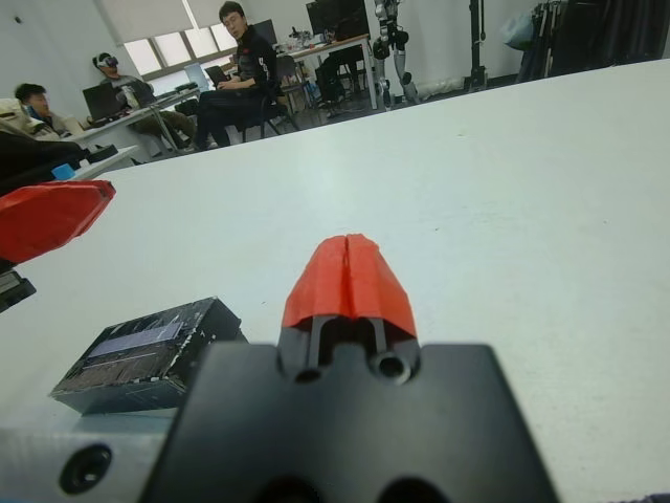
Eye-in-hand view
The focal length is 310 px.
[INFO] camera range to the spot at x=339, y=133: 0.59 m
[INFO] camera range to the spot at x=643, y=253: 0.19 m
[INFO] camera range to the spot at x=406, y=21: 2.78 m
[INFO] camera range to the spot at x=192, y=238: 0.38 m
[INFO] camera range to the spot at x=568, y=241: 0.21 m
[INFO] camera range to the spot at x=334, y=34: 2.89 m
